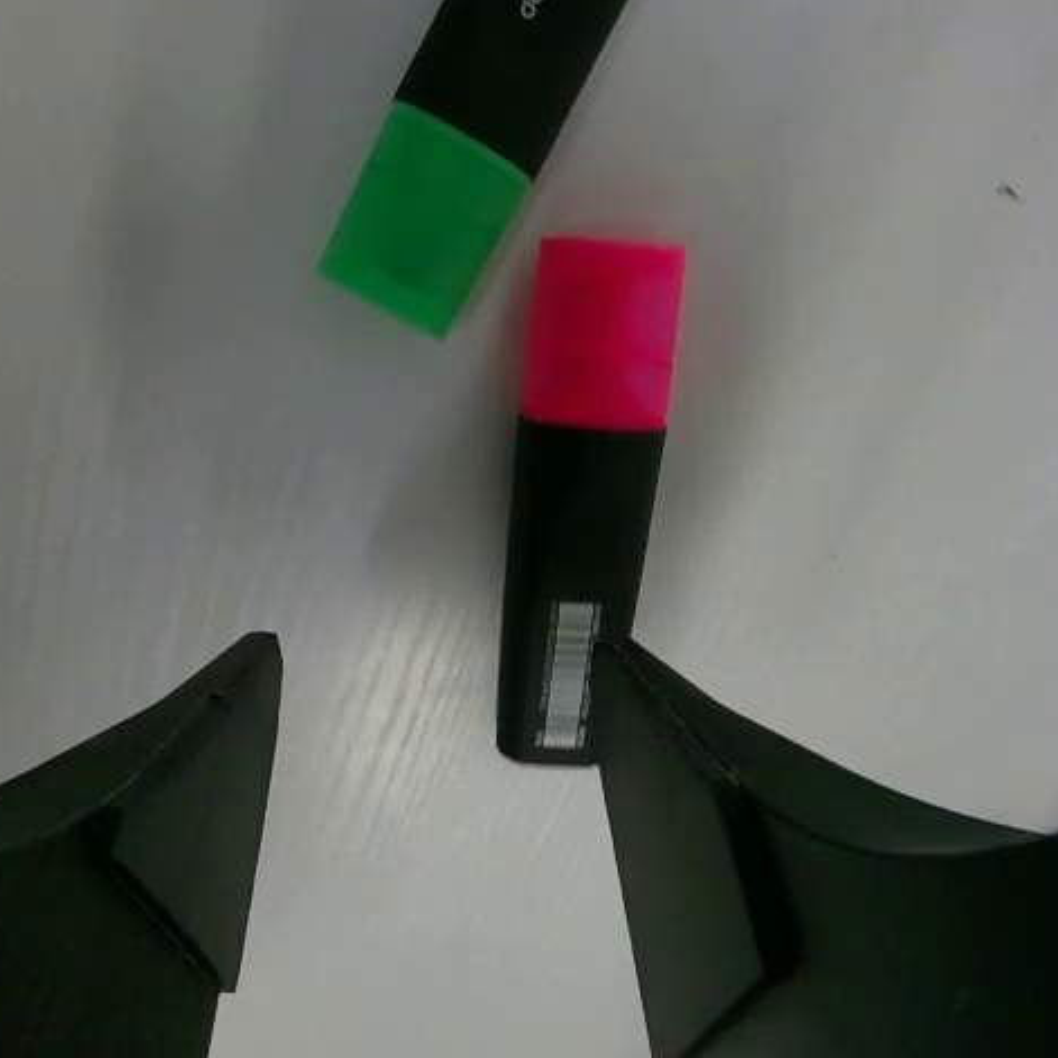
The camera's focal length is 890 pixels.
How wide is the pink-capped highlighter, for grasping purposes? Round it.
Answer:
1 inch
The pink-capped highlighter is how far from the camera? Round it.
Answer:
6 inches
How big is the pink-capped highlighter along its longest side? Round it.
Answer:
4 inches
